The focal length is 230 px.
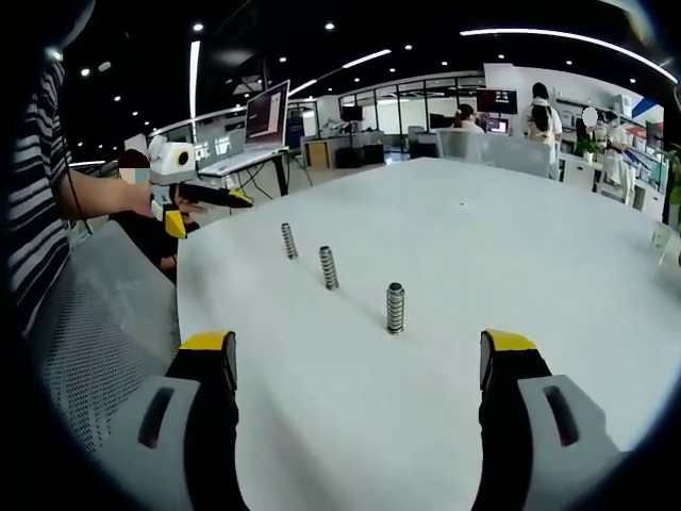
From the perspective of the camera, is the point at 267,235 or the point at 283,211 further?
the point at 283,211

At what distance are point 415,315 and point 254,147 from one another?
0.89 metres

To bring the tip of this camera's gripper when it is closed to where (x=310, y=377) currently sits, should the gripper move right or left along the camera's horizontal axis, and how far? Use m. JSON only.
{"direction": "left", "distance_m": 0.040}

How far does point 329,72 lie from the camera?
4359 millimetres

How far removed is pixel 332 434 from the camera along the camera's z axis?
0.12m

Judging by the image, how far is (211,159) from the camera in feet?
13.86

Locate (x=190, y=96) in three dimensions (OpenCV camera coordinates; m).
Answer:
(-3.597, -3.364, 3.272)

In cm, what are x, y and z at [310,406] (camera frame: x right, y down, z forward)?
(-3.3, 13.1, 14.8)

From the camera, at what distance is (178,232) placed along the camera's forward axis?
224mm

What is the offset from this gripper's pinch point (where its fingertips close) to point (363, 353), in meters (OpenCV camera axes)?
(0.008, 0.041, 0.070)

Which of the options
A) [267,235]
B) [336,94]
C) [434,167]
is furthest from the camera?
[336,94]

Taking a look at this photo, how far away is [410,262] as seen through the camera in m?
0.33

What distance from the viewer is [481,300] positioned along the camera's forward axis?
0.23m

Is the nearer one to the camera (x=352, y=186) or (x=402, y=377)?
(x=402, y=377)

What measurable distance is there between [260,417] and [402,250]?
31.4cm

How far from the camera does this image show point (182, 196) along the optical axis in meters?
0.29

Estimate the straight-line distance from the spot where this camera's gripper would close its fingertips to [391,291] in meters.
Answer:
0.08

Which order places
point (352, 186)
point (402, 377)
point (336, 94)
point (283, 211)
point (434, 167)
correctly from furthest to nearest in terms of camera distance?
point (336, 94)
point (434, 167)
point (352, 186)
point (283, 211)
point (402, 377)

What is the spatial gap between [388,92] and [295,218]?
19.847 ft

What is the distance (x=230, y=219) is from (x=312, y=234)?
0.35m

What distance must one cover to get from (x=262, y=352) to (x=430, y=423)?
17.3cm

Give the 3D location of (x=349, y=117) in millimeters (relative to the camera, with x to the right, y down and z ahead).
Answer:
(-18, -2903, 4557)

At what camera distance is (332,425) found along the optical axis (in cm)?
13.2

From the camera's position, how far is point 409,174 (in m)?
0.88

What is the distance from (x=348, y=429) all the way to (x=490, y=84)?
555.1cm

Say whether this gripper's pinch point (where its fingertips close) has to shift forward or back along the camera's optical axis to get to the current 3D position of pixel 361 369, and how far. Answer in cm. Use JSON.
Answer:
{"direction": "forward", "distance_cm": 5.4}

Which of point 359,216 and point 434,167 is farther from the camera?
point 434,167
